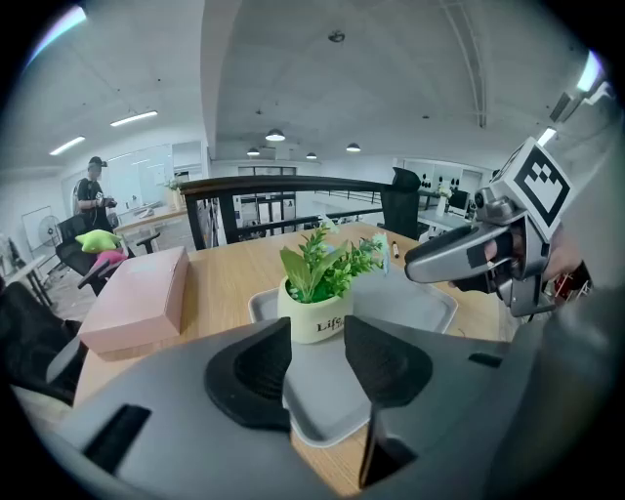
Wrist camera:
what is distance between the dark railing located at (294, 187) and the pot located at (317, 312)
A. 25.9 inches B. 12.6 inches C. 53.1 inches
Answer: A
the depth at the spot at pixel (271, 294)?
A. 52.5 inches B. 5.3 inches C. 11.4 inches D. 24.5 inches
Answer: C
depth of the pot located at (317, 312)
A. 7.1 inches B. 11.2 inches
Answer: A
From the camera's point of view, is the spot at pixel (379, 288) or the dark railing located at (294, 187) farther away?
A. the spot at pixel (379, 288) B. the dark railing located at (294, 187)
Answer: B
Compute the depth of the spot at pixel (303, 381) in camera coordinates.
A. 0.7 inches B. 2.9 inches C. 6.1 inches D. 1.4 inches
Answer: C
